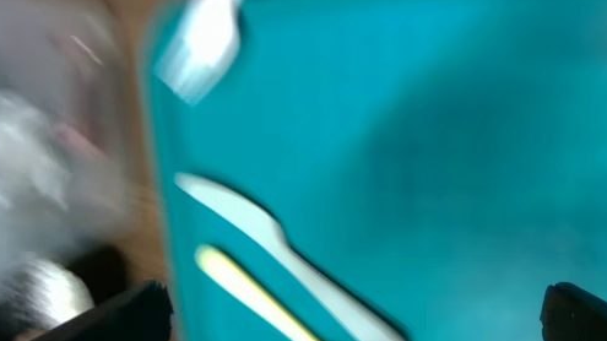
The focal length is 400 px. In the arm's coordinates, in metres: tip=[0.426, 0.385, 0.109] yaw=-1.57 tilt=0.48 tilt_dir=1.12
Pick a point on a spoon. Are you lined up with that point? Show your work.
Spoon: pixel (221, 269)
Going straight down, the gripper lands at: (454, 183)
Error right in the picture ≈ -0.151 m
Error up in the picture ≈ -0.080 m
Picture right, in the arm's axes = (cos(yaw), sin(yaw)) = (cos(-1.57), sin(-1.57)) = (0.001, -1.000)
Picture up, in the arm's axes = (-sin(yaw), cos(yaw)) = (1.000, 0.001)
Move = error right · picture right + error up · picture up = -0.151 · (0.001, -1.000) + (-0.080) · (1.000, 0.001) = (-0.080, 0.151) m
Target = tip + move = (0.426, 0.385) + (-0.080, 0.151) = (0.346, 0.536) m
Distance to move = √((-0.080)² + 0.151²) = 0.171 m
Lined up (within 0.02 m)? 0.171 ≥ 0.02, so no
